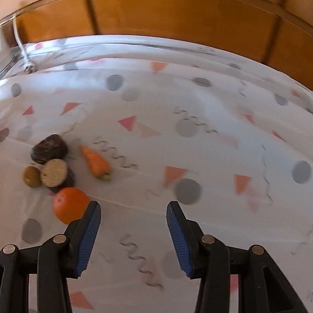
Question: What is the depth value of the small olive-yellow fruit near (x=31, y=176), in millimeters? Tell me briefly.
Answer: The camera is 182 mm from the small olive-yellow fruit near (x=31, y=176).

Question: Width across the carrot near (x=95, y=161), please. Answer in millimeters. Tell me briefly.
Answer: Approximately 20 mm.

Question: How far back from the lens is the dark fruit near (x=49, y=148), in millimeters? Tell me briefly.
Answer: Roughly 189 mm from the viewpoint.

